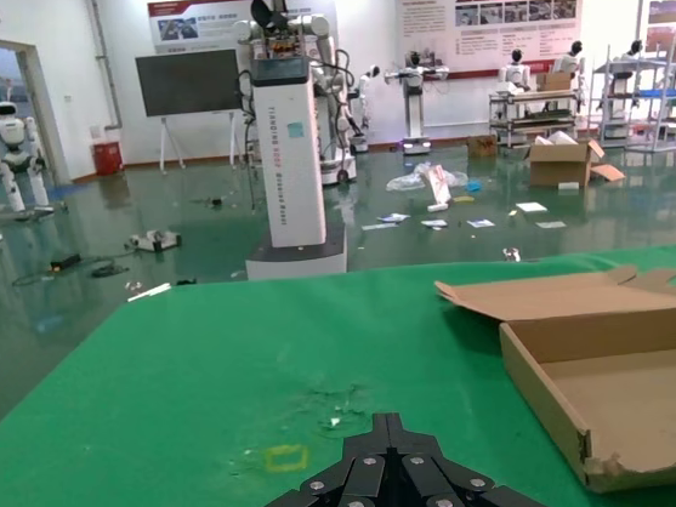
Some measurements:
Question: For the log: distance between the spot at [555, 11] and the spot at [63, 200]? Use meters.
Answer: Somewhere around 6.42 m.

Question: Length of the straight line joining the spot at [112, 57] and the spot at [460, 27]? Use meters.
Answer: Roughly 4.67 m.

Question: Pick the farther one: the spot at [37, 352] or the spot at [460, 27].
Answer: The spot at [460, 27] is farther.

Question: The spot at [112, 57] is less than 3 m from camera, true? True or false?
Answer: False

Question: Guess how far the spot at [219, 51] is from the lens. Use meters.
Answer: The spot at [219, 51] sits about 6.03 m away.

